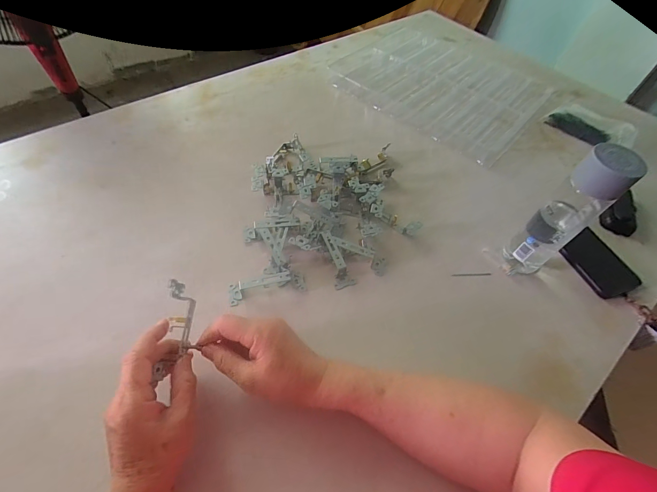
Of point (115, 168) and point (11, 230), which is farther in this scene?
point (115, 168)

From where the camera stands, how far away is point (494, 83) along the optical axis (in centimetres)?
80.0

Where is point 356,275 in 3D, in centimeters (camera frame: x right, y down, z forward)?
(4.1, 4.3, 48.2)

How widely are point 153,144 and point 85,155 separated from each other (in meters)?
0.113

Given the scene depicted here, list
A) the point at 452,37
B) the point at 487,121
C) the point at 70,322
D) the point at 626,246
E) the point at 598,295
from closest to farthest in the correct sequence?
the point at 70,322 → the point at 598,295 → the point at 626,246 → the point at 487,121 → the point at 452,37

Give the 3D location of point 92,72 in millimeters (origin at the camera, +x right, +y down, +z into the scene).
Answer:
(-1440, -1055, 2008)

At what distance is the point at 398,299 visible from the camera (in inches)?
18.37

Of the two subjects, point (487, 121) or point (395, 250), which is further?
point (487, 121)

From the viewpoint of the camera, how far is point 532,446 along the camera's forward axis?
0.963 ft

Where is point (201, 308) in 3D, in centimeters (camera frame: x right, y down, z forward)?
(-16.9, 8.4, 43.9)

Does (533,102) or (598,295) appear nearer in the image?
(598,295)

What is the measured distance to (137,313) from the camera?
1.423ft

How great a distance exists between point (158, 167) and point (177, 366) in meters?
0.394

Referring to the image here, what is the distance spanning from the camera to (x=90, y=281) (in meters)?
0.456

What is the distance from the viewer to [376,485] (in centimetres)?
33.7

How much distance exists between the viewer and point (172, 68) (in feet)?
7.075

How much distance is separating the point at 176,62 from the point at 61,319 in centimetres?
225.1

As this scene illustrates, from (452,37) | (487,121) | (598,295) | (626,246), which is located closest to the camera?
(598,295)

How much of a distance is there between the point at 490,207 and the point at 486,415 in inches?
13.94

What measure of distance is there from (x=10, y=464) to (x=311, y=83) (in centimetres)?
80.1

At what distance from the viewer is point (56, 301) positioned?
435 millimetres

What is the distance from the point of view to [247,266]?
0.485 meters

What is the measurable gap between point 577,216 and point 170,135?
2.257 feet
